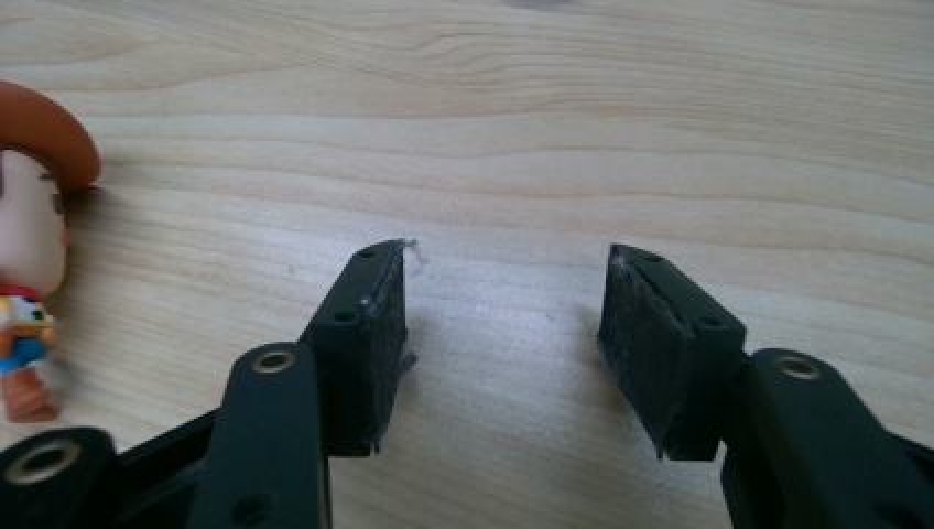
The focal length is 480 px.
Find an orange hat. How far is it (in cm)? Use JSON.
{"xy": [42, 133], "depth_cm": 10.8}
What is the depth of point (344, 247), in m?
0.122
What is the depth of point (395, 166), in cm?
13.5
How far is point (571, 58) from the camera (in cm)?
15.6
